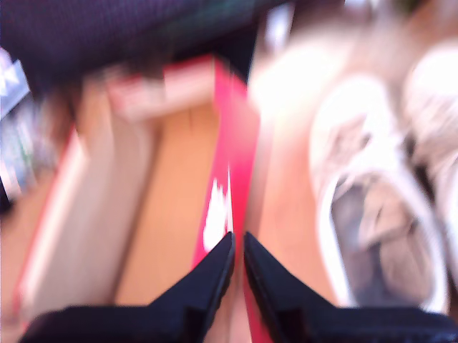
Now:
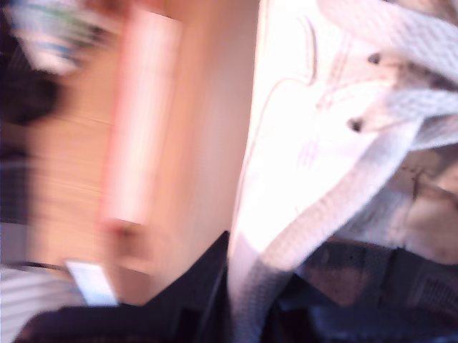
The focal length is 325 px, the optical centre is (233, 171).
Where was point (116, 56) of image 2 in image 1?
[46, 161]
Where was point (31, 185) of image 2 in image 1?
out of view
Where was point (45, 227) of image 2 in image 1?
out of view
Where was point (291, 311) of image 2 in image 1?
on the gripper
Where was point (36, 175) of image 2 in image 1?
out of view
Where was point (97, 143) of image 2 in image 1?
[23, 230]
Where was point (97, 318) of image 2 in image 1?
on the gripper
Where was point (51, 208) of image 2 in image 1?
out of view
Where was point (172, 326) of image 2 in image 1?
on the gripper
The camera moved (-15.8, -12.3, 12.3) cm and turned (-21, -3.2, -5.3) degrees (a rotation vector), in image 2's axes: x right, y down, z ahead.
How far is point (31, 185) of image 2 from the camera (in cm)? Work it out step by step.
Same point in image 1: out of view, so can't triangulate
Estimated depth ≈ 62.6 cm
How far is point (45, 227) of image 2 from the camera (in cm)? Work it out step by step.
Same point in image 1: out of view, so can't triangulate
Estimated depth ≈ 60.7 cm
